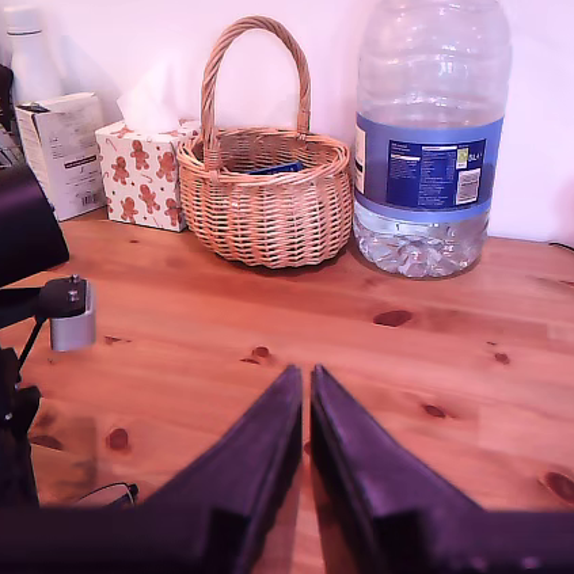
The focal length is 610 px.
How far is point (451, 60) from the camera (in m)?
0.583
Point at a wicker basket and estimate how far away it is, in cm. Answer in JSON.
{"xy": [265, 192], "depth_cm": 64.4}
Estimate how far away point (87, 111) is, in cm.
81.2
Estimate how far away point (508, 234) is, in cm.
76.9
